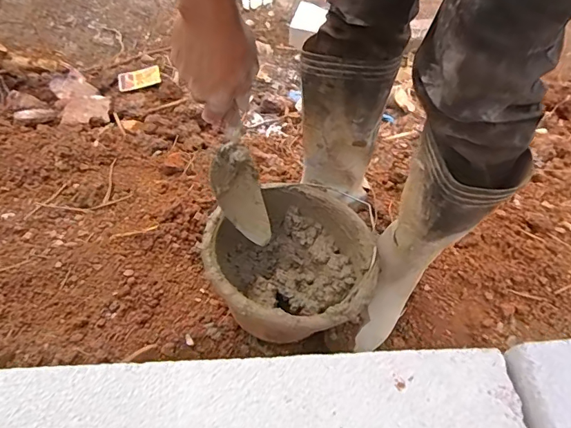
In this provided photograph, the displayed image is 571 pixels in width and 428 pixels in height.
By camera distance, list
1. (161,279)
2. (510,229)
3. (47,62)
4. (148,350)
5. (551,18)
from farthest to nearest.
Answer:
(47,62), (510,229), (161,279), (148,350), (551,18)

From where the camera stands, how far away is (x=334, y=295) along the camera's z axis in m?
0.663

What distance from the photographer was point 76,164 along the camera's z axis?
1.024 m

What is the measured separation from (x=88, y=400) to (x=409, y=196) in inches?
19.02

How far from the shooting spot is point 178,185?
0.966 metres

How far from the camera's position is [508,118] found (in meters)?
0.434

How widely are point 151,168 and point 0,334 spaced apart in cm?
45.8

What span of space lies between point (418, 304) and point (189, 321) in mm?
396

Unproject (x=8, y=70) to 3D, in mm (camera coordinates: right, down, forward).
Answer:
(-786, -409, 1259)

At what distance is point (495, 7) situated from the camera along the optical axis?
36.8 cm

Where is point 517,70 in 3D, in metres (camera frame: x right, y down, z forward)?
(0.202, -0.125, 0.385)

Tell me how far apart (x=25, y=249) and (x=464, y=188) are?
767mm

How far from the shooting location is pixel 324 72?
65.6 centimetres

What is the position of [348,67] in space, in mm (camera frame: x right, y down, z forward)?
(91, -213, 643)

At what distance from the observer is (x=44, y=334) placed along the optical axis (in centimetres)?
72.2

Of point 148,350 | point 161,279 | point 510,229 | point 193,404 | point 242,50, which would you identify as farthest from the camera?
point 510,229

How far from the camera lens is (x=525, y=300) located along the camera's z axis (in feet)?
2.671

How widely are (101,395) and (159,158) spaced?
928 millimetres

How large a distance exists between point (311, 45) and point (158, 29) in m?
1.021

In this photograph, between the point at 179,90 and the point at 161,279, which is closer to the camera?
the point at 161,279

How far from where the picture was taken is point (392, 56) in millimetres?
635

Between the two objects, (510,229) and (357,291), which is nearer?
(357,291)

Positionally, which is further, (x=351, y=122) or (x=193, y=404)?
(x=351, y=122)
